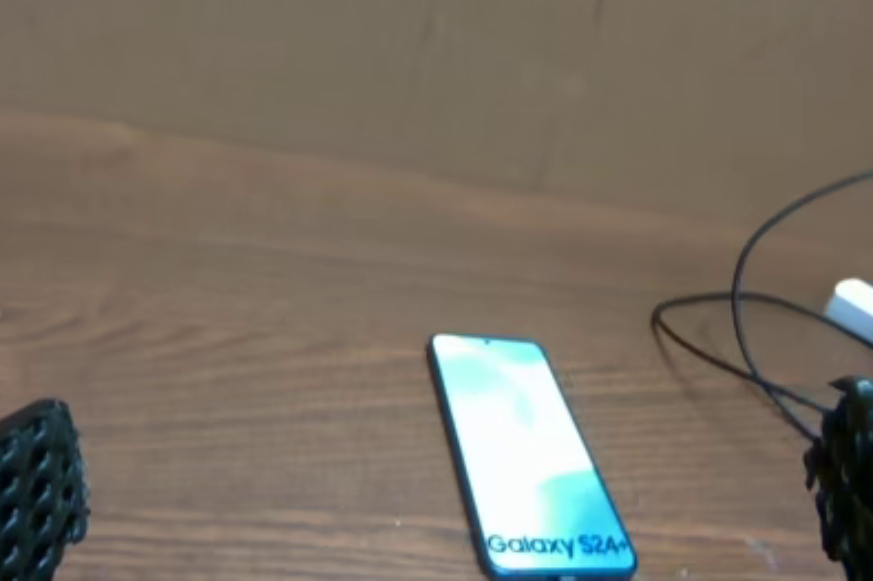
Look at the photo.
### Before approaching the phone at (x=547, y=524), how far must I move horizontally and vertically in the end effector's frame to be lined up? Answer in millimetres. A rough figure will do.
right 56 mm, then down 217 mm

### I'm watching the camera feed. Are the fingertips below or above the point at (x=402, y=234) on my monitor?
below

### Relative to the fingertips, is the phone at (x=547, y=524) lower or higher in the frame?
lower

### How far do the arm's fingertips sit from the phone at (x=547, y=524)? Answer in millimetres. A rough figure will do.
~275 mm

